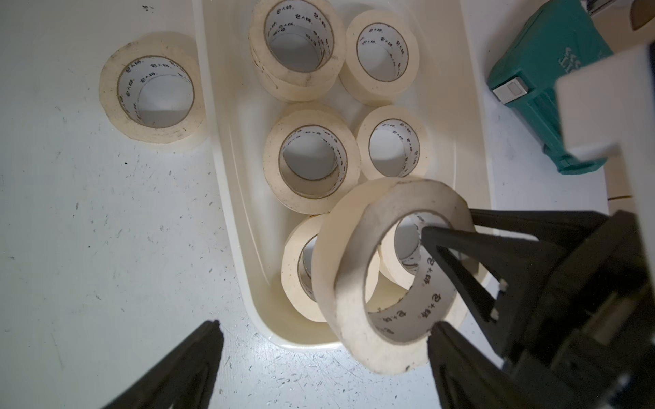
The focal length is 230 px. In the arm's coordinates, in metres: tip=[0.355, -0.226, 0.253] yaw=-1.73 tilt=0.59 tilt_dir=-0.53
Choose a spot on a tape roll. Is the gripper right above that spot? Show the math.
Tape roll: at (350, 283)
Going straight down, the gripper lands at: (291, 263)
Offset right in the image ≈ 0.023 m
Offset up in the image ≈ 0.010 m, ignoring height (the point only appears below the landing spot because of the viewpoint)
Image right, in the arm's axes = (cos(yaw), sin(yaw)) = (cos(-1.73), sin(-1.73)) = (-0.159, -0.987)
Image up, in the arm's axes = (-sin(yaw), cos(yaw)) = (0.987, -0.159)
Move = offset right * image right + offset up * image up = 0.023 * (-0.159, -0.987) + 0.010 * (0.987, -0.159) = (0.006, -0.024) m
New position = tip + move = (0.355, -0.226) + (0.006, -0.024) = (0.361, -0.250) m
Length of the move = sqrt(0.006^2 + (-0.024)^2) = 0.025 m
Lined up (within 0.02 m)? 0.025 >= 0.02, so no
